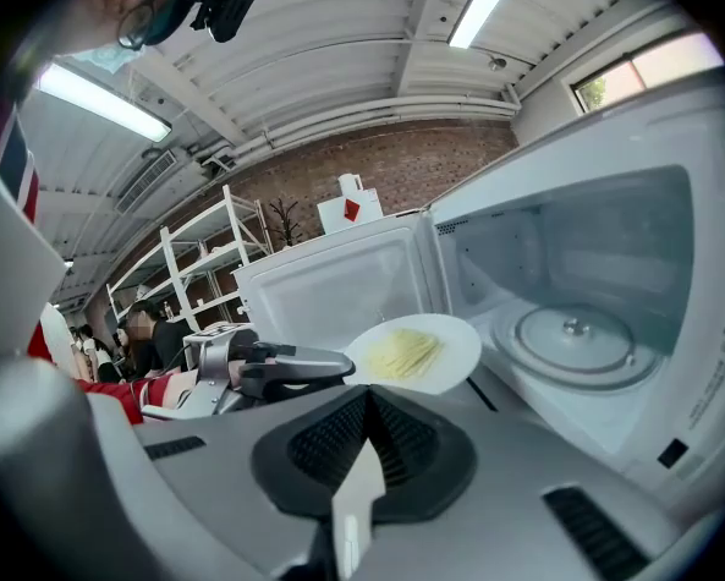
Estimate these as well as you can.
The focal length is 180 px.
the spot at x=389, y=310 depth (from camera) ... 28.1 centimeters
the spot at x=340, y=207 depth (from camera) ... 135.8 centimeters
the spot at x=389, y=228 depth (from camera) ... 24.5 centimeters
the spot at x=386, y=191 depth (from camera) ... 185.4 centimeters
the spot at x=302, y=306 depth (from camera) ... 28.1 centimeters
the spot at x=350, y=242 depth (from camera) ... 25.2 centimeters
